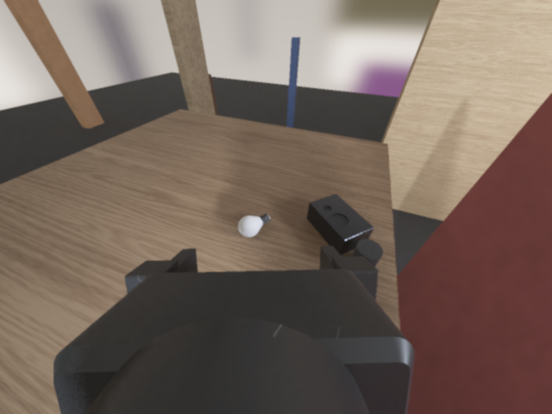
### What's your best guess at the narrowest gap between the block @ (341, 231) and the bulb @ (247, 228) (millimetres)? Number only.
71

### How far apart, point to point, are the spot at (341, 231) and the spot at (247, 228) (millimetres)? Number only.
146

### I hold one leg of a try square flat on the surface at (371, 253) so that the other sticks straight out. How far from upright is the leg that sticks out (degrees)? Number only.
1

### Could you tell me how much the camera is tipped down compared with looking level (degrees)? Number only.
42

